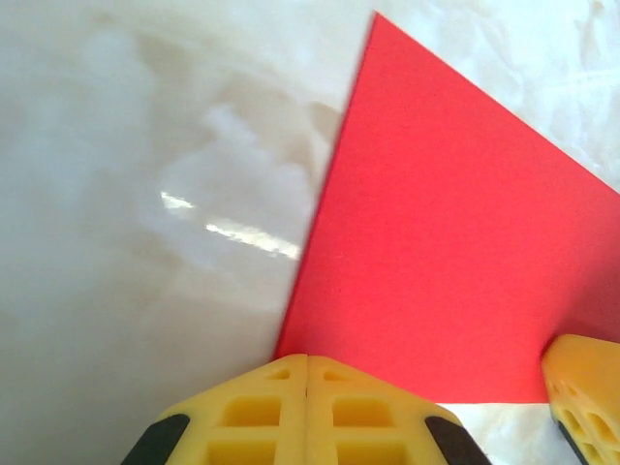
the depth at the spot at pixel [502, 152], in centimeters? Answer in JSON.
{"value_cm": 12.0}

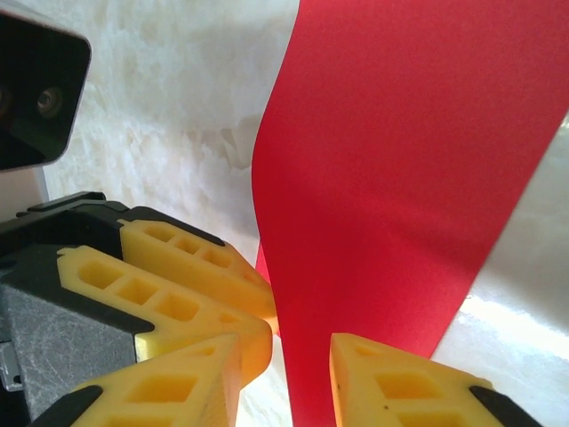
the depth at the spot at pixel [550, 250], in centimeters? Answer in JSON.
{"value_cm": 9.0}

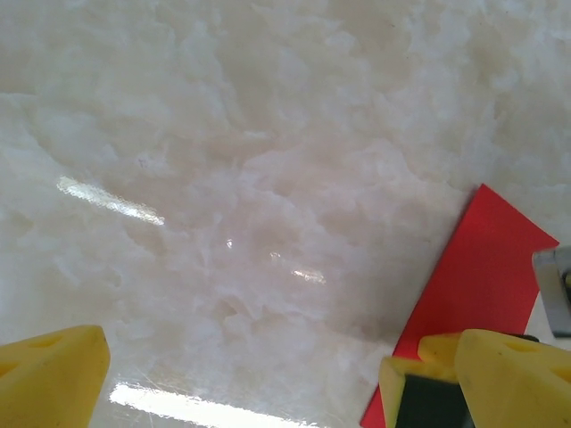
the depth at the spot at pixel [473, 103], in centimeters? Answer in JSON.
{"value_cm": 25.4}

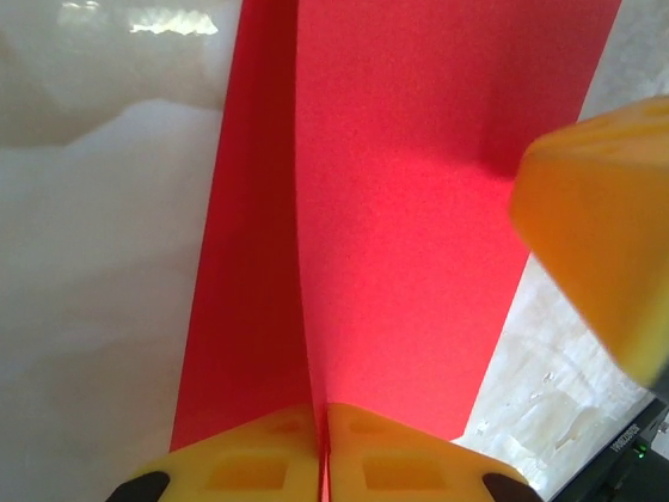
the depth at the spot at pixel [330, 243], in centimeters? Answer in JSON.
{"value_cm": 8.8}

